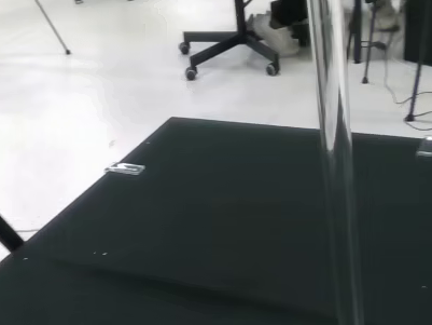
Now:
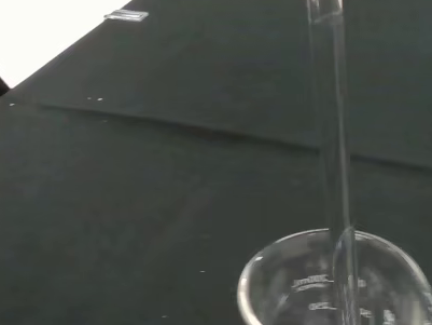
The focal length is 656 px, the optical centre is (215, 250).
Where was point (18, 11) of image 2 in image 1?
[12, 119]
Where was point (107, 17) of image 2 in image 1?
[108, 170]
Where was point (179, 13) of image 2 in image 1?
[173, 169]
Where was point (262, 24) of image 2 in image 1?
[246, 181]
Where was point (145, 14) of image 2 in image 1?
[142, 168]
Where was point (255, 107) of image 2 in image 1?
[242, 265]
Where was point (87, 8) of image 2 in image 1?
[78, 117]
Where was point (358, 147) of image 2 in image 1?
[332, 307]
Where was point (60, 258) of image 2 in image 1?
out of view
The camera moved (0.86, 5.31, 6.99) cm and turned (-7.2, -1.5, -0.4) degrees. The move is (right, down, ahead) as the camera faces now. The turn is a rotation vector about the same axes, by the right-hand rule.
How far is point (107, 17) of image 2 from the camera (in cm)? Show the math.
In image 1: (108, 170)
Lens distortion: small
With the camera's turn undone = (108, 170) rotated by (7.2, 1.5, 0.4) degrees = (124, 84)
Parallax in y = 84 − 17 = 67 px
Pixels from centre = 84 − 250 = -166 px
Depth = (focal length × move down − pixels from centre × move ahead) / parallax = (656 × 5.31 − (-166) × 6.99) / 67 = (3483.36 − (-1160.34)) / 67 = 4643.7 / 67 = 69.3 cm
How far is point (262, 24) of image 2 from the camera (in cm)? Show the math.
In image 1: (246, 181)
Lens distortion: small
With the camera's turn undone = (246, 181) rotated by (7.2, 1.5, 0.4) degrees = (265, 96)
Parallax in y = 96 − 24 = 72 px
Pixels from centre = 96 − 250 = -154 px
Depth = (focal length × move down − pixels from centre × move ahead) / parallax = (656 × 5.31 − (-154) × 6.99) / 72 = (3483.36 − (-1076.46)) / 72 = 4559.82 / 72 = 63.3 cm
